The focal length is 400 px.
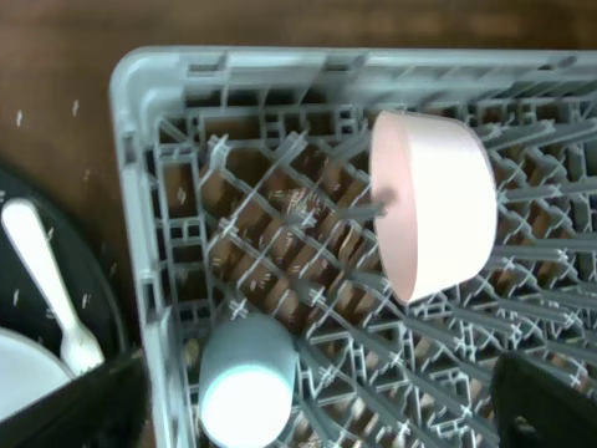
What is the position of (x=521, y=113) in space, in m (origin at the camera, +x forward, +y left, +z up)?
(0.407, -0.232, 0.114)

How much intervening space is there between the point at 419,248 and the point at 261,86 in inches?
7.08

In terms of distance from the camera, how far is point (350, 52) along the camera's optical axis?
0.279 meters

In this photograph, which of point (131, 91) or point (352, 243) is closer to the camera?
point (131, 91)

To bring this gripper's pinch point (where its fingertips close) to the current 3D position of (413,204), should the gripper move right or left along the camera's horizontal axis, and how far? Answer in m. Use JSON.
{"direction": "right", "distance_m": 0.054}

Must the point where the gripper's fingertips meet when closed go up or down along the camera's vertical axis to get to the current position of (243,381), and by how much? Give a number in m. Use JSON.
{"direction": "down", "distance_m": 0.062}

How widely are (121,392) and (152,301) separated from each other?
17.9cm

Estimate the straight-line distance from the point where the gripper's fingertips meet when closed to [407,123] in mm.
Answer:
163

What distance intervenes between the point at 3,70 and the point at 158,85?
141 mm

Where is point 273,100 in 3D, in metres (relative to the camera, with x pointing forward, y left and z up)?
(0.344, 0.021, 0.105)

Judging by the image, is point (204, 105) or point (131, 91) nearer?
point (131, 91)

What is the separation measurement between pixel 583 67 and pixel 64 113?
44.2 centimetres

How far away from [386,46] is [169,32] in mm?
202

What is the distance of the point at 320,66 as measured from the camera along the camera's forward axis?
0.928ft

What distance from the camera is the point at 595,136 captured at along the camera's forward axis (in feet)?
1.300

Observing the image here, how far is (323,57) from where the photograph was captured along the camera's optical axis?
27.5cm

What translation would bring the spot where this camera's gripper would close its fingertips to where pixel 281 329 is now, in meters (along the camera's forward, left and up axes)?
(0.237, 0.017, -0.051)

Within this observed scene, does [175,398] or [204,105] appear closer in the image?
[175,398]

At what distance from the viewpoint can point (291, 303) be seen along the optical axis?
359 mm

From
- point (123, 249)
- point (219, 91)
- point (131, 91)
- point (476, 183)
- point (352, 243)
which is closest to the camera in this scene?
point (476, 183)

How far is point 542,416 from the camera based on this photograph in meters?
0.072

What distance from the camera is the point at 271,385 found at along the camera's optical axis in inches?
9.95

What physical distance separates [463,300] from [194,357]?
0.832ft

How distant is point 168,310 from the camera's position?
0.289 m

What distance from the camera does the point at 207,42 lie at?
1.163 ft

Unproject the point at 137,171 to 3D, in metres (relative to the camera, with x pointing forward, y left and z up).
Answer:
(0.246, 0.097, 0.032)

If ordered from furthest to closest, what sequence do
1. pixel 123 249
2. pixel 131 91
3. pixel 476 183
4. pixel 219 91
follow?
pixel 123 249 → pixel 219 91 → pixel 131 91 → pixel 476 183
